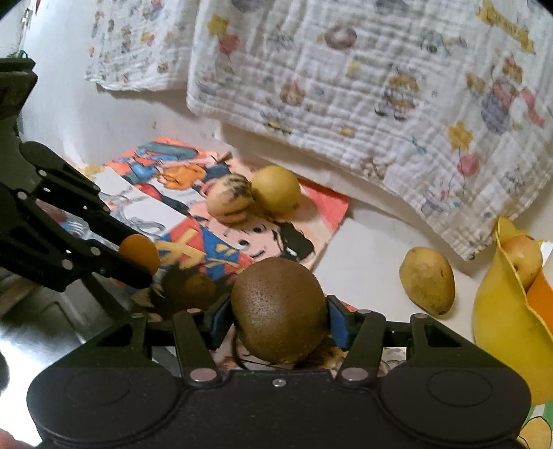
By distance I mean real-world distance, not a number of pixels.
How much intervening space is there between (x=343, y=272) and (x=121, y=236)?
20.9cm

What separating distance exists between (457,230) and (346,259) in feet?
0.45

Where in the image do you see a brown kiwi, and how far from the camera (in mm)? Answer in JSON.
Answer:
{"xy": [279, 306], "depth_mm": 116}

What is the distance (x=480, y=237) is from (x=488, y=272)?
0.05 metres

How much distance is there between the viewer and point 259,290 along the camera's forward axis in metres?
0.12

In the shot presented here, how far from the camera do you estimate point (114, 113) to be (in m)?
0.51

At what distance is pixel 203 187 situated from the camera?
1.114 feet

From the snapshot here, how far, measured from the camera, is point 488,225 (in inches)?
8.67

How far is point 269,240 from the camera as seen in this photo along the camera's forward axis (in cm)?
27.7

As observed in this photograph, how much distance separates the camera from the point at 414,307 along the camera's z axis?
23.1 centimetres

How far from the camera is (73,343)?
0.450ft

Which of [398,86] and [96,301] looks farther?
[398,86]

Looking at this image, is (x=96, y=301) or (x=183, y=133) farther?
(x=183, y=133)

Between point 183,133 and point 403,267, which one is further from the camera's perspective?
point 183,133

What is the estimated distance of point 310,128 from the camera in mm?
285

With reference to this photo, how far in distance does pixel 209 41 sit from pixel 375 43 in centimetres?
19.2

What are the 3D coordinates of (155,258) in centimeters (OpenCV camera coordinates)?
(-9.2, 1.5, 17.5)

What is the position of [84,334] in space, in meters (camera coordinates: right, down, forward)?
(-0.149, 0.073, 0.146)
